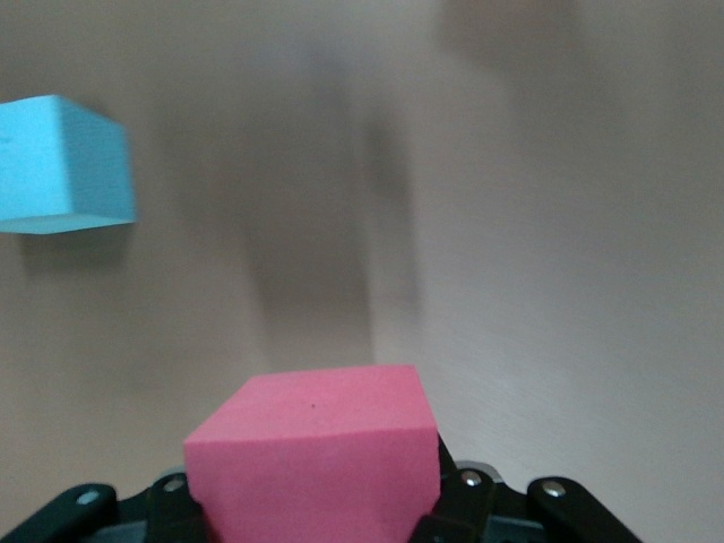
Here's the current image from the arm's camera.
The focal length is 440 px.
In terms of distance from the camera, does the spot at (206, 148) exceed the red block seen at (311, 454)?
Yes.
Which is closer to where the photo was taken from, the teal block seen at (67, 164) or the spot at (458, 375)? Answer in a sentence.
Between the teal block seen at (67, 164) and the spot at (458, 375), the one more in the foreground is the teal block seen at (67, 164).
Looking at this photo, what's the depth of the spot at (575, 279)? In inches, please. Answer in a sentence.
In this image, the depth of the spot at (575, 279) is roughly 9.6 inches.
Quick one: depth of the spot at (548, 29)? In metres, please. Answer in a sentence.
The distance from the camera to the spot at (548, 29) is 0.240 metres.
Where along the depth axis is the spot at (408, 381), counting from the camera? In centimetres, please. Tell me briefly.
The spot at (408, 381) sits 14.2 centimetres from the camera.
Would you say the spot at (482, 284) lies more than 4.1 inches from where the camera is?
Yes.
